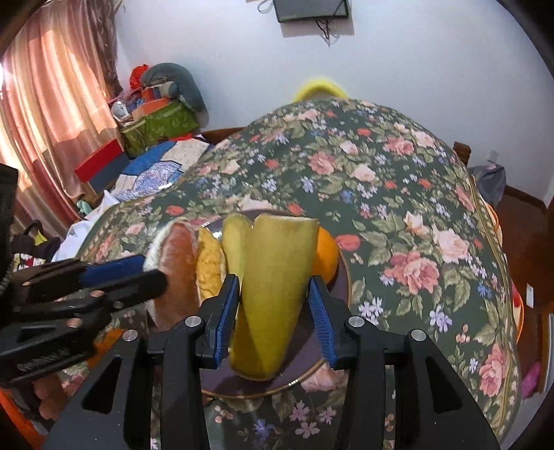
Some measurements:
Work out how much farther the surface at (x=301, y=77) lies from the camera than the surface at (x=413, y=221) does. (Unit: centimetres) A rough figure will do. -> 83 cm
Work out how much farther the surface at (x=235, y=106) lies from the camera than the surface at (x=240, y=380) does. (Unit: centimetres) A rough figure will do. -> 122 cm
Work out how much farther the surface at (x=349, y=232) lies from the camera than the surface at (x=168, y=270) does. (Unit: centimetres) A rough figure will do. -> 9 cm
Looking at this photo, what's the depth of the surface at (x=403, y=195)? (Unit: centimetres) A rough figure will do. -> 25 cm
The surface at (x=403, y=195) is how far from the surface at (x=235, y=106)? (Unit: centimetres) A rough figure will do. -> 145 cm
